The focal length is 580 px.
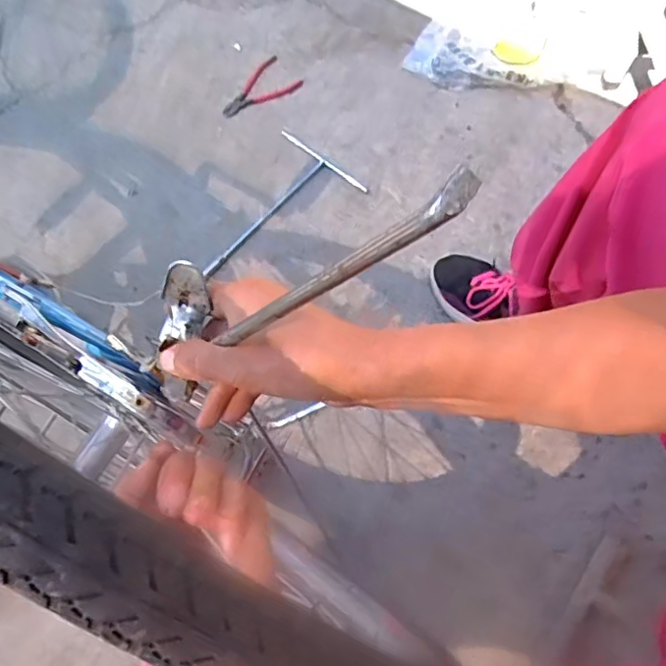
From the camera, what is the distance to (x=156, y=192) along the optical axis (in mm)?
977

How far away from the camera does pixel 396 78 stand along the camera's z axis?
1.039 meters

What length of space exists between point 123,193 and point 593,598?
2.992 feet

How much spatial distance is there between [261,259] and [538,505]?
0.544 meters

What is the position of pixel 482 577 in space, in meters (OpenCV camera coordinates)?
(0.193, 0.314, 0.750)

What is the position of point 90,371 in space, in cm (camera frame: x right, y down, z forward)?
(-16.3, 2.6, 39.2)

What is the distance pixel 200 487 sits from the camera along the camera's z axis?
0.303 meters

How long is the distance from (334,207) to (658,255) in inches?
23.16

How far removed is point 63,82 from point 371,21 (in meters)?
0.583

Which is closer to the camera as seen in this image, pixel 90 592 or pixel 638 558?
pixel 90 592

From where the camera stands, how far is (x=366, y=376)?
1.045 feet

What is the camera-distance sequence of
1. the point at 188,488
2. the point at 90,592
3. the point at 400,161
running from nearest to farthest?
1. the point at 90,592
2. the point at 188,488
3. the point at 400,161

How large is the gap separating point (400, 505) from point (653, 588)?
1.058ft

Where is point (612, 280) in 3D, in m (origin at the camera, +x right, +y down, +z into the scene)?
(0.223, -0.042, 0.464)

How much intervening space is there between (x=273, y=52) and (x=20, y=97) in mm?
469

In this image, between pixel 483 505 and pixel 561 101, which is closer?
pixel 483 505

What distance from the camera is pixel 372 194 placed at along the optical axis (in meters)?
0.958

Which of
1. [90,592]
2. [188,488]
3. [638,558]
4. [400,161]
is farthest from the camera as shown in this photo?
[400,161]

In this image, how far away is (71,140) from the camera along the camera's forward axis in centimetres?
102.5

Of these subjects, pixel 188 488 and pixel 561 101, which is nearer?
pixel 188 488

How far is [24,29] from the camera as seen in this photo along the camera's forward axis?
110.5 cm

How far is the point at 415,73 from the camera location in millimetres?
1029

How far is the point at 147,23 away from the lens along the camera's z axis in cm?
108.4
